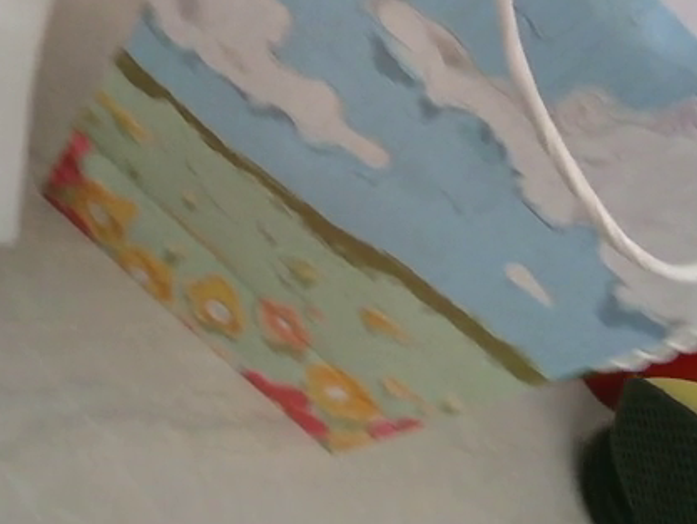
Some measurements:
How should I move, left or right, to get my gripper in line with the gift bag at 437,148?
right
What advance is still needed to bring the fingertips level with the gift bag at 437,148?
12.2 cm
